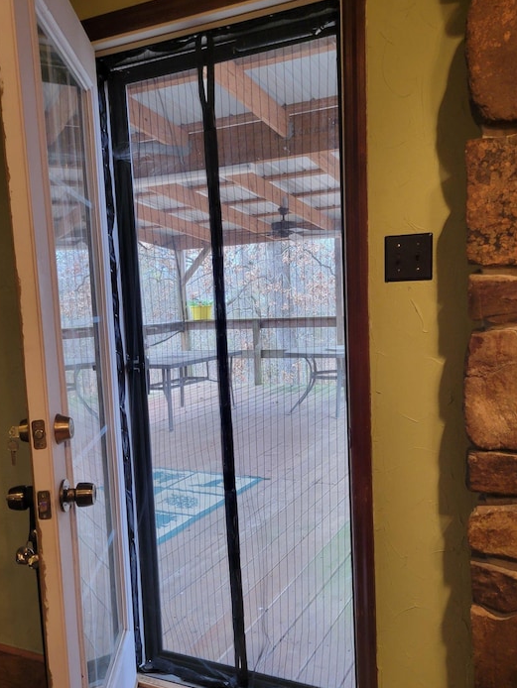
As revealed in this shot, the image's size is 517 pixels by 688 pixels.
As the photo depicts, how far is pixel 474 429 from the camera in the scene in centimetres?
113

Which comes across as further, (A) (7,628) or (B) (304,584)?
(A) (7,628)

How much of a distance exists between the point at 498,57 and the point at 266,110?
25.1 inches

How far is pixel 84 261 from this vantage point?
4.72 feet

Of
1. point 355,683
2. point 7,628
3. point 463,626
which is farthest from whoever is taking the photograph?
point 7,628

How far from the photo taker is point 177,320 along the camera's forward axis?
1.68 m

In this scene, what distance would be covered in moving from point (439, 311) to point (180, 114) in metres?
0.93

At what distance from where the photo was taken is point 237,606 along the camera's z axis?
1679mm

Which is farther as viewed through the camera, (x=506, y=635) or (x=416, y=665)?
(x=416, y=665)

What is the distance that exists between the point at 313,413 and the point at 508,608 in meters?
0.66

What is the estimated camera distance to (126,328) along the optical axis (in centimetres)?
173

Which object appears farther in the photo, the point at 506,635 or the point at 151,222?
the point at 151,222

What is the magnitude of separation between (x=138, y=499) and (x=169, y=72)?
4.28 feet

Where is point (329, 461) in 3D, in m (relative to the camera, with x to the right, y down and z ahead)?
(0.20, 0.33, 1.55)

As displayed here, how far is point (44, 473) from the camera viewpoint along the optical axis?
1.03 metres

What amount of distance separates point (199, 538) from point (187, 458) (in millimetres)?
257

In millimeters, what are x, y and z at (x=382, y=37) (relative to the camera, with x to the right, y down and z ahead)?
(285, -705, 1307)

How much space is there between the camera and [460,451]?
130 cm

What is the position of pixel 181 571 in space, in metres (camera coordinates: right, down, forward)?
(-0.25, 0.73, 1.75)

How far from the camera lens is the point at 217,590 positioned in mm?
1702

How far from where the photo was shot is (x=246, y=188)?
157 cm

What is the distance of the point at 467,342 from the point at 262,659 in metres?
1.15

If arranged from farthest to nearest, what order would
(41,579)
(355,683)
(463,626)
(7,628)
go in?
(7,628), (355,683), (463,626), (41,579)
